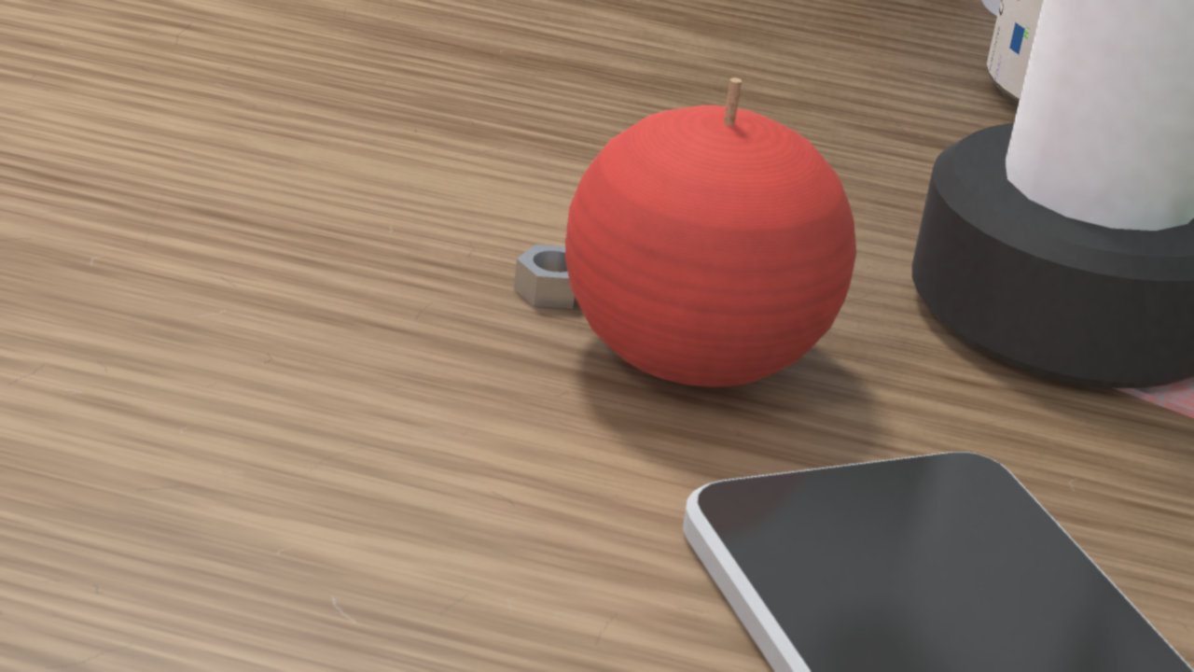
* **est. distance the nut near (545, 277) to the point at (1054, 40) (centimeters):** 12.9
* **depth reading for the nut near (545, 277) (centimeters):** 47.0
* **range to the point at (857, 141) (centimeters):** 58.0
* **measured depth of the point at (1034, 222) (centimeters):** 45.9
